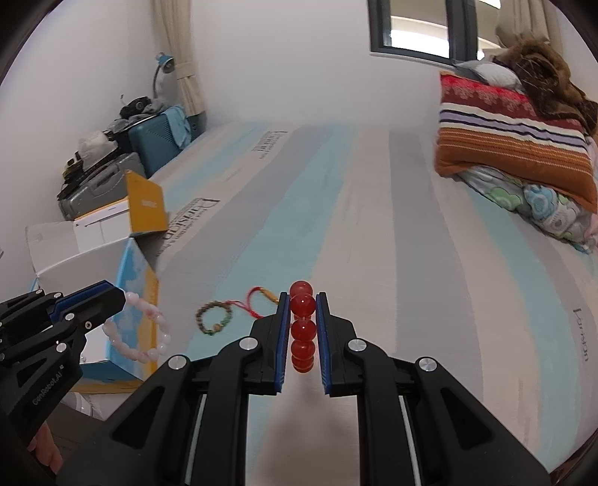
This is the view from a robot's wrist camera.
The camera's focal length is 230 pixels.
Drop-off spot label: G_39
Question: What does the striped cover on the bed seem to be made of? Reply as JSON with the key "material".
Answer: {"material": "fabric"}

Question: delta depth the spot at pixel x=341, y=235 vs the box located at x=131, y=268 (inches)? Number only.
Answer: 7.5

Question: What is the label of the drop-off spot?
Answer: G_39

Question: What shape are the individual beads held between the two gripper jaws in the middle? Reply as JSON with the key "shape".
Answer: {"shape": "round"}

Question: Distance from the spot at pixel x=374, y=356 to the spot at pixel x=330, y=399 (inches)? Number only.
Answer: 8.8

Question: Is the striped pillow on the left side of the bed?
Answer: No, it's on the right side.

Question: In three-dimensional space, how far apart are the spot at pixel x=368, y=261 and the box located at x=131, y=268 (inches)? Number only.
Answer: 16.4

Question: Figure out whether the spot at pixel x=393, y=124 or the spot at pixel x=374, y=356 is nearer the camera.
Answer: spot at pixel x=374, y=356

